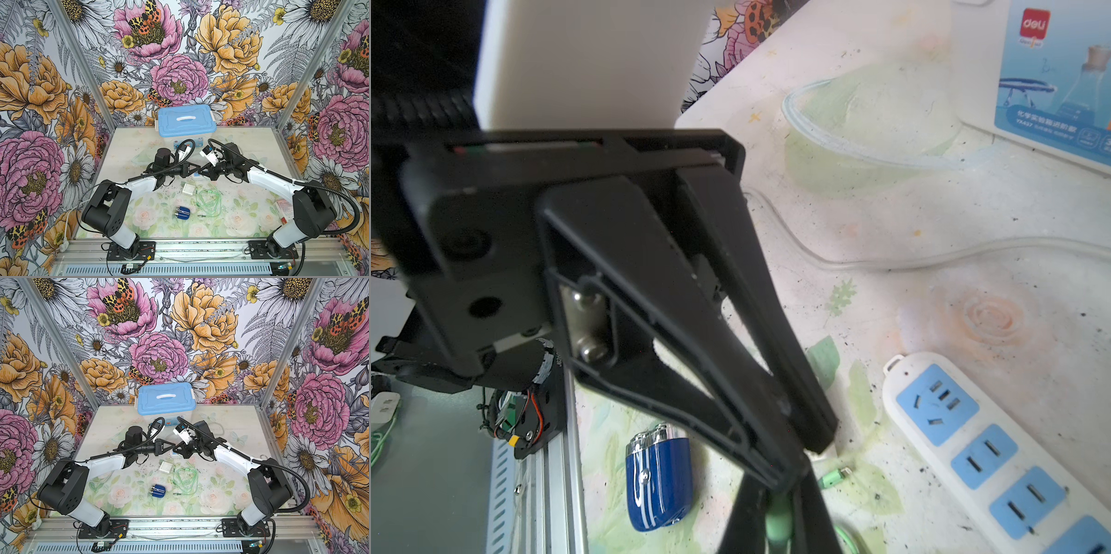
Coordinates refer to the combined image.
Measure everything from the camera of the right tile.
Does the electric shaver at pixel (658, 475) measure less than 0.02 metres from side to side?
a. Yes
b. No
b
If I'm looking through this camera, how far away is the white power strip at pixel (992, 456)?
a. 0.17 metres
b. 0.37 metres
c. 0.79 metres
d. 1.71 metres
a
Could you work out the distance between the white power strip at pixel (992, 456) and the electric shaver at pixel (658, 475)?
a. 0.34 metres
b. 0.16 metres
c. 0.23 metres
c
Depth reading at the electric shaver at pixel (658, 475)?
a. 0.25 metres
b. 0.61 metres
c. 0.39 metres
a
